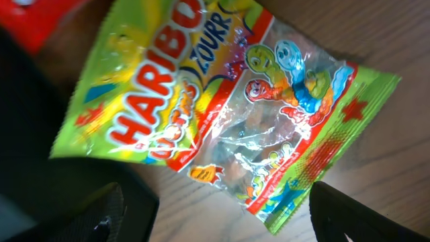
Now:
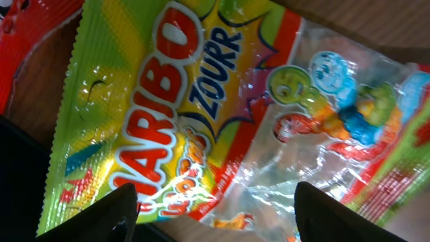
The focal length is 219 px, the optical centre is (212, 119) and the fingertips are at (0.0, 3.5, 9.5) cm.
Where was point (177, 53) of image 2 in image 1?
[186, 23]
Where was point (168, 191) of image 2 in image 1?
[159, 135]
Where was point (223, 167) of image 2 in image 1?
[206, 114]
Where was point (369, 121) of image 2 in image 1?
[312, 94]
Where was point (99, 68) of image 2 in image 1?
[126, 26]
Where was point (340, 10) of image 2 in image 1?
[301, 18]
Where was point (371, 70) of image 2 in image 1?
[316, 61]
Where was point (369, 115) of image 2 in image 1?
[312, 90]
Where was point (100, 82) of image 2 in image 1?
[125, 36]
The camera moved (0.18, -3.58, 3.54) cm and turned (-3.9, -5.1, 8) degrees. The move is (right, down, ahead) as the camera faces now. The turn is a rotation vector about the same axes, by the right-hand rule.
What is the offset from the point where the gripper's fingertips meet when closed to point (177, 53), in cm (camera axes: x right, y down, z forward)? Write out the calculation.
Same point in image 1: (186, 23)
Lens distortion: small
Corrected for the turn = (186, 23) rotated by (3.9, 5.1, -8) degrees = (191, 9)
Shift in y = 9 - 53 = -44 px
Pixels from centre = 9 - 119 = -110 px
Depth = (focal length * move down - pixels from centre * move ahead) / shift = (219 * (-3.58) - (-110) * 3.54) / (-44) = (-784.02 - (-389.4)) / (-44) = -394.62 / (-44) = 9.0 cm
Right of the camera = (x - centre x) * depth / focal length = (177 - 212) * 9.0 / 219 = -1.4 cm
Down from the camera = (y - centre y) * depth / focal length = (53 - 119) * 9.0 / 219 = -2.7 cm
From the fingertips = (right, down, depth) - fingertips = (-1.4, -2.7, 9.0) - (0.0, 3.5, 9.5) = (-1.4, -6.2, -0.5) cm
Between the fingers? no
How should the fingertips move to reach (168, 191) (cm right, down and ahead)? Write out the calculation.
Same point in image 1: (159, 135)
Lens distortion: small
Corrected for the turn = (159, 135) rotated by (3.9, 5.1, -8) degrees = (181, 126)
Shift in y = 126 - 191 = -65 px
Pixels from centre = 126 - 119 = 7 px
Depth = (focal length * move down - pixels from centre * move ahead) / shift = (219 * (-3.58) - 7 * 3.54) / (-65) = (-784.02 - 24.78) / (-65) = -808.8 / (-65) = 12.4 cm
Right of the camera = (x - centre x) * depth / focal length = (168 - 212) * 12.4 / 219 = -2.5 cm
Down from the camera = (y - centre y) * depth / focal length = (191 - 119) * 12.4 / 219 = 4.1 cm
From the fingertips = (right, down, depth) - fingertips = (-2.5, 4.1, 12.4) - (0.0, 3.5, 9.5) = (-2.5, 0.6, 2.9) cm
Between the fingers? no
